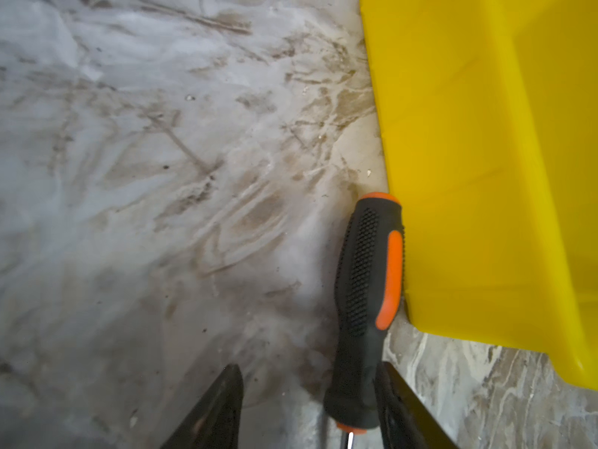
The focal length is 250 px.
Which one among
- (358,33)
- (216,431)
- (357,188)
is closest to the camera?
(216,431)

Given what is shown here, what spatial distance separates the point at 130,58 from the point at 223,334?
4.81 inches

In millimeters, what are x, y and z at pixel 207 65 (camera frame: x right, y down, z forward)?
(-46, -75, 133)

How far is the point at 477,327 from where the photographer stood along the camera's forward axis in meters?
0.104

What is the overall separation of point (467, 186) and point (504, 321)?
52 millimetres

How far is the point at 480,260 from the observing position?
0.329 feet

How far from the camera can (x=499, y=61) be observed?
3.48 inches

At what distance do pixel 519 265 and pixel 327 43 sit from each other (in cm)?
15.9

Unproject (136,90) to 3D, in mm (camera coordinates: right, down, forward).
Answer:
(-72, -55, 118)

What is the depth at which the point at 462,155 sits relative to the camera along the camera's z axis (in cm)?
10.5

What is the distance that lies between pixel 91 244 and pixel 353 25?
0.646ft

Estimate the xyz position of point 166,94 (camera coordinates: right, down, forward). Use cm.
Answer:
(-6.1, -5.6, 12.2)

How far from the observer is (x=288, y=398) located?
0.109 m

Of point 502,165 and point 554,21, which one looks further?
point 554,21

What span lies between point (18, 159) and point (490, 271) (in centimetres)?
18.3

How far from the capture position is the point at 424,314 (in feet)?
0.430

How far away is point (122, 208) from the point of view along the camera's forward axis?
0.106 metres

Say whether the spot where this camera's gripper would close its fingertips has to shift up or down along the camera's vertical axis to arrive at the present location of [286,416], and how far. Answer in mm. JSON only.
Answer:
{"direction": "down", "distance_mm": 24}

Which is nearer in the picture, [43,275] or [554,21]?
[43,275]

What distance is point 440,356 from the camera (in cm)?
14.5

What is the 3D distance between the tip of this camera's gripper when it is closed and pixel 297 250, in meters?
0.055

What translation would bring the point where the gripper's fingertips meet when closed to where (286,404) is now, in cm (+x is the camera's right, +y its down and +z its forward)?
(-0.9, 2.0, 1.7)

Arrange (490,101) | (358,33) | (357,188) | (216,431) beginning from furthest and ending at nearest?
(358,33) → (357,188) → (490,101) → (216,431)

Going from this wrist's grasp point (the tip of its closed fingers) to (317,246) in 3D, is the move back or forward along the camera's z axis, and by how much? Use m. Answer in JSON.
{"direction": "forward", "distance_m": 0.040}

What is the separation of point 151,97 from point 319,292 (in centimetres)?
11.5

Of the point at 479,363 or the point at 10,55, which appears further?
the point at 479,363

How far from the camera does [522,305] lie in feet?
0.283
